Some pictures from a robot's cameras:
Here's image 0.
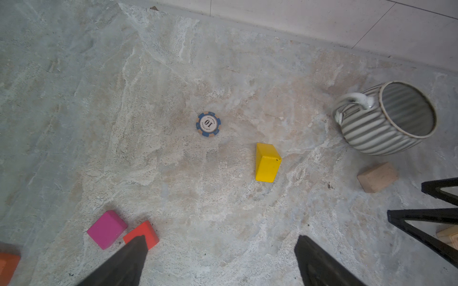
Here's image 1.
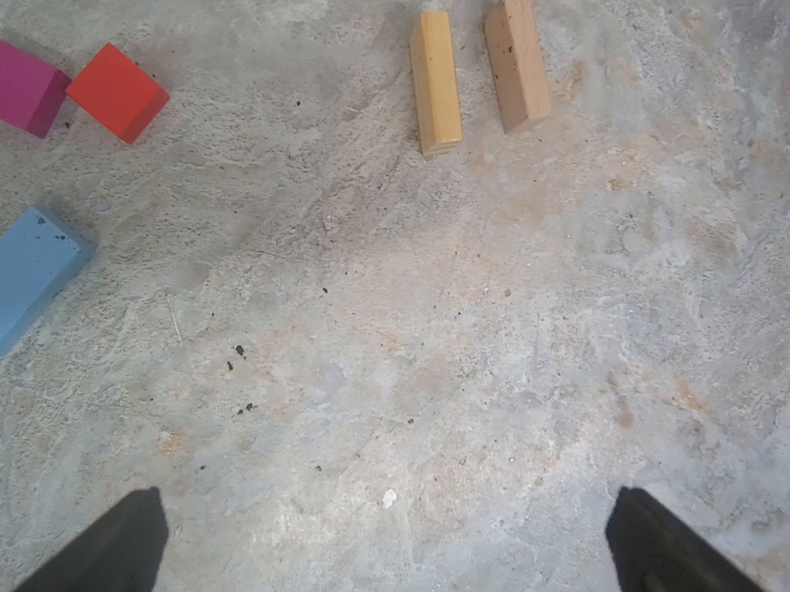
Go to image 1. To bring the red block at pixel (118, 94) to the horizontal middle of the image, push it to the right.
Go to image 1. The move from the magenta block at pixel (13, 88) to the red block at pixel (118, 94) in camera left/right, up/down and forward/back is 4 cm to the right, 0 cm down and 1 cm forward.
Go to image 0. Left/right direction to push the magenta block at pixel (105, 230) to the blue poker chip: right.
